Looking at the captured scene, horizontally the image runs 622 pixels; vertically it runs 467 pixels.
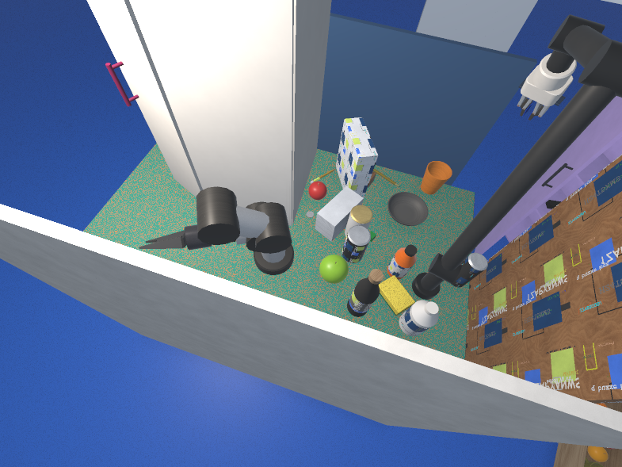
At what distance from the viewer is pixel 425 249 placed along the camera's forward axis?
0.995 m

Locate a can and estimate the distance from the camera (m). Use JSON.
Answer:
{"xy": [471, 269], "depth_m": 0.834}

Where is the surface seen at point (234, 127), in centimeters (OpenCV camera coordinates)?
(-17.3, -24.1, 70.4)

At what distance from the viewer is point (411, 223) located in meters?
1.028

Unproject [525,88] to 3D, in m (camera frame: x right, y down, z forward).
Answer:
(0.498, -0.336, 0.718)

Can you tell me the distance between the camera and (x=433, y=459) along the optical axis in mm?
1301

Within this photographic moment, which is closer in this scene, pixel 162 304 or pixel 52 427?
pixel 162 304

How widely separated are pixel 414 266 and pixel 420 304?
205 millimetres

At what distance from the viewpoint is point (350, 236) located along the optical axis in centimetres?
86.1

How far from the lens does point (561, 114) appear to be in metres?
0.484

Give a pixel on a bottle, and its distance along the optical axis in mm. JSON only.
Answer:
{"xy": [419, 318], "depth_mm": 761}

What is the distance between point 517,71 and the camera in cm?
100.8

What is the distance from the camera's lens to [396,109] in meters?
1.253

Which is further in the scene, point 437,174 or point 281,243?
point 437,174

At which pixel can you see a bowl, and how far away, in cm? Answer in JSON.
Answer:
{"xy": [407, 208], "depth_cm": 106.7}

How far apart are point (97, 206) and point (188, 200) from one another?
3.837 ft

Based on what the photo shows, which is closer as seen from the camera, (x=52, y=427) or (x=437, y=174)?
(x=437, y=174)

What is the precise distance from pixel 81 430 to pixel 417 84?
1919 millimetres

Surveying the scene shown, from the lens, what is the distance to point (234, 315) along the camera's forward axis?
455 mm

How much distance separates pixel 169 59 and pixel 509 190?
692 millimetres
